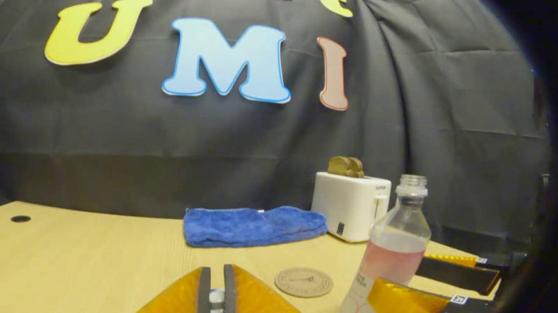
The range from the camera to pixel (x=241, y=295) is 3.6in.
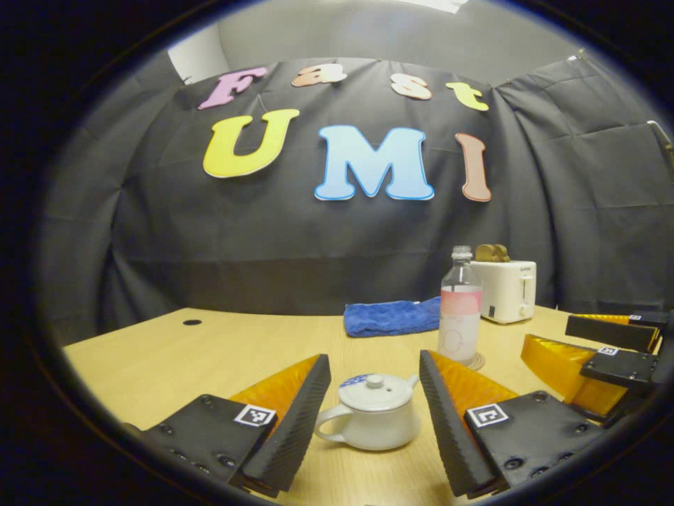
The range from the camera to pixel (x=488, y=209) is 27.9in.
